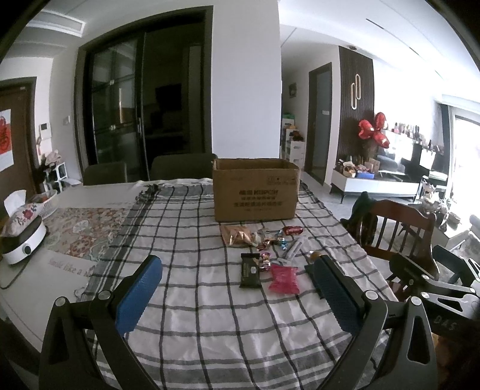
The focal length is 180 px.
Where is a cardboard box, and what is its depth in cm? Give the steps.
Pixel: (250, 188)
Edge pixels: (213, 190), (298, 189)
Size in the image = sqrt((298 - 213)^2 + (190 - 189)^2) = 85 px
Real size ≈ 22.6 cm
Depth = focal length * real size / size in the image = 180 * 22.6 / 85 = 47.9 cm
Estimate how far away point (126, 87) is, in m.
1.30
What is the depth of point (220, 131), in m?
1.48
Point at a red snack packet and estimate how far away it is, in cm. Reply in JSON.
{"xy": [284, 283], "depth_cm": 30.0}
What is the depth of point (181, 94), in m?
1.47
